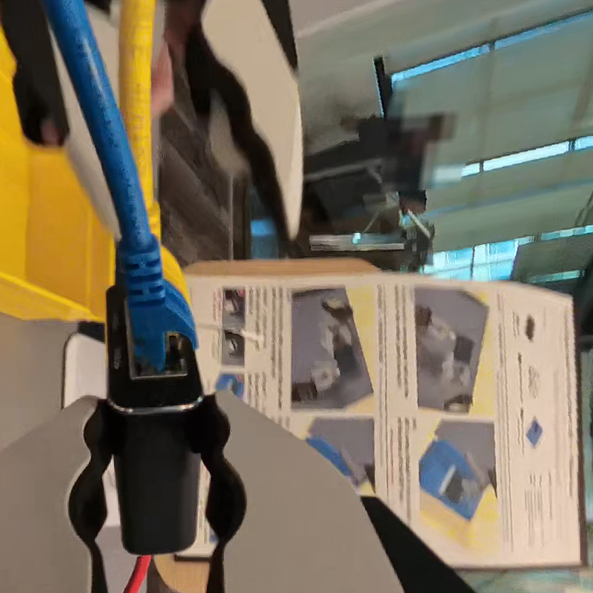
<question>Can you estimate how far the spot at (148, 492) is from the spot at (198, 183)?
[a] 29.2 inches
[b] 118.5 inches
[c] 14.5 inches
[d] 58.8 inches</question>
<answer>[b] 118.5 inches</answer>
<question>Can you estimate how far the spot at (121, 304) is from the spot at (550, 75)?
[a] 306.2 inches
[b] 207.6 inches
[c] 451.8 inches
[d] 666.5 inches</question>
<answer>[b] 207.6 inches</answer>
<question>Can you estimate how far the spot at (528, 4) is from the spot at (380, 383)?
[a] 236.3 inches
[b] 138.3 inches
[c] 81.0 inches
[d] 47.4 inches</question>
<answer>[b] 138.3 inches</answer>
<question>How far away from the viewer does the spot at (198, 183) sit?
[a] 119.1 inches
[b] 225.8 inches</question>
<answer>[a] 119.1 inches</answer>
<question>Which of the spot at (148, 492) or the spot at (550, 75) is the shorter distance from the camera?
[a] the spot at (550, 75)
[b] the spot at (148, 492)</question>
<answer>[b] the spot at (148, 492)</answer>
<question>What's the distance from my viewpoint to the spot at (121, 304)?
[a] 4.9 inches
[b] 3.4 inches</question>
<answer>[a] 4.9 inches</answer>
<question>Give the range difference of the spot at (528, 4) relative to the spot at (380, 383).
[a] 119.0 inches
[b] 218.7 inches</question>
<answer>[a] 119.0 inches</answer>
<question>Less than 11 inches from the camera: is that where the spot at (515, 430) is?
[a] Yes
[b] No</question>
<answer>[b] No</answer>
